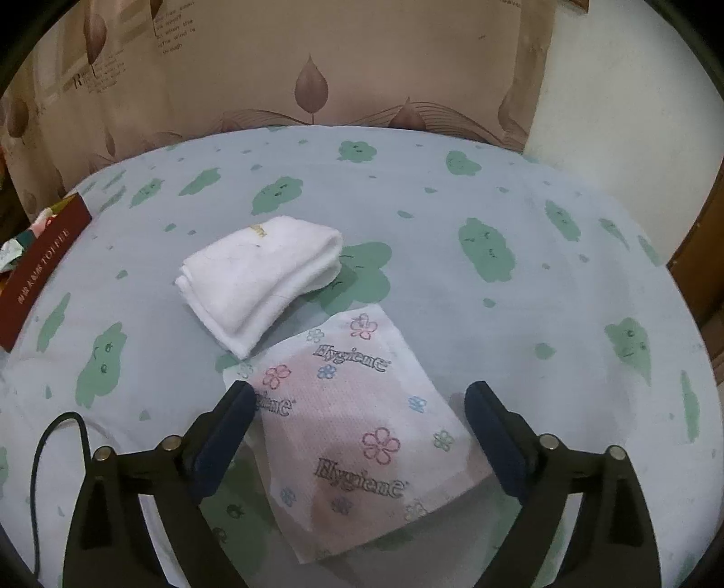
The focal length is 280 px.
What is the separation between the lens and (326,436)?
0.100 meters

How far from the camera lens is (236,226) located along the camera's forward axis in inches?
7.99

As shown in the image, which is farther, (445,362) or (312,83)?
(312,83)

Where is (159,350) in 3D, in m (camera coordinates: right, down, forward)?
(-0.118, 0.026, 0.133)

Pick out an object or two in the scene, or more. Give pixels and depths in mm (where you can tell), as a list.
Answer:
- black cable [71,414]
- folded white towel [263,276]: 130 mm
- flowered tissue pack [362,425]: 102 mm

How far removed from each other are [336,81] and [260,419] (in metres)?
0.409

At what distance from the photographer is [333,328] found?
140 millimetres

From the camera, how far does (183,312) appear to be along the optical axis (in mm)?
150

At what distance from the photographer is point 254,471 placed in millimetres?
99

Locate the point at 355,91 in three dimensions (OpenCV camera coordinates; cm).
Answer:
(-0.7, -30.1, 30.4)

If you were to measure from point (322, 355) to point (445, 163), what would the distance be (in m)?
0.265

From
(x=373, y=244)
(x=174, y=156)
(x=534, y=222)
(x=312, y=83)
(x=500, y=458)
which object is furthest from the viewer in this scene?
(x=174, y=156)

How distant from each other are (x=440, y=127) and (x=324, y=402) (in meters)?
0.385

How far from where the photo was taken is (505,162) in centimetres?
29.7

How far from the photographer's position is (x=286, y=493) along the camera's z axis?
91 mm

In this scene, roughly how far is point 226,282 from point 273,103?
14.32 inches

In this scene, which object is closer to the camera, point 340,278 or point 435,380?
point 435,380

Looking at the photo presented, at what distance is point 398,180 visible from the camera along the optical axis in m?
0.248
